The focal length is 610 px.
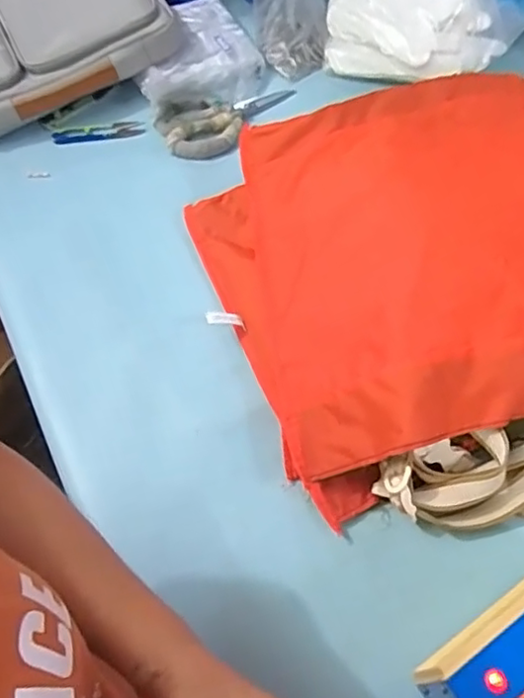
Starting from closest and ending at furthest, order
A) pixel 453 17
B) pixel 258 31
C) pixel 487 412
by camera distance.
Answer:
pixel 487 412
pixel 453 17
pixel 258 31

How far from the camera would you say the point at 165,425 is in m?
0.631

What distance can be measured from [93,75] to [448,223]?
19.19 inches

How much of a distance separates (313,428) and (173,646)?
0.843ft

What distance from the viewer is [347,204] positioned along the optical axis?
598mm

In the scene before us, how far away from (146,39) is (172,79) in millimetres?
54

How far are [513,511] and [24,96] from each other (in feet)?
2.346

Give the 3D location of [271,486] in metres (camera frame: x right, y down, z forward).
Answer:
(0.010, 0.130, 0.577)

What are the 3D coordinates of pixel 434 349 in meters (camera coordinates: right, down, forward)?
(0.151, 0.000, 0.528)

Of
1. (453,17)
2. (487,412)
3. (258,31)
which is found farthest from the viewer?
(258,31)

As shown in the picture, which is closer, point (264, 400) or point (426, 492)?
point (426, 492)

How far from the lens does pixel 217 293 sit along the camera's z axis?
2.201ft

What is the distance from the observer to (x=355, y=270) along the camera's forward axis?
0.570m

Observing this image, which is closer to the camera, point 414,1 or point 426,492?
point 426,492

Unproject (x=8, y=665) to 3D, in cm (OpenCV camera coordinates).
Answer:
(-10.0, 12.6, 24.6)

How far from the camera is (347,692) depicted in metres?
0.491

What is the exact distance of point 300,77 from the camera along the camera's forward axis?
33.06 inches

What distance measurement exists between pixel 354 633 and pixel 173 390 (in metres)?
0.291

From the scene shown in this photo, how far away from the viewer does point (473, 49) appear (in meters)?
0.779

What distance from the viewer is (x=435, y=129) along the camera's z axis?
0.612 m

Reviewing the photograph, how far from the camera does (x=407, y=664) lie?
1.634 ft

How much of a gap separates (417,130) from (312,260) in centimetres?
17.1
